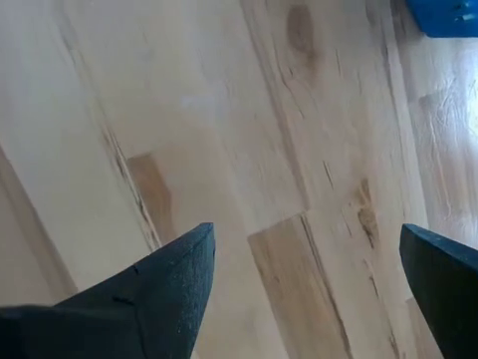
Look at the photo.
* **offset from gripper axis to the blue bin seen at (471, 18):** 9.0cm right / 7.7cm up
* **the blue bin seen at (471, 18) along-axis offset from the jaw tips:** 9.7cm
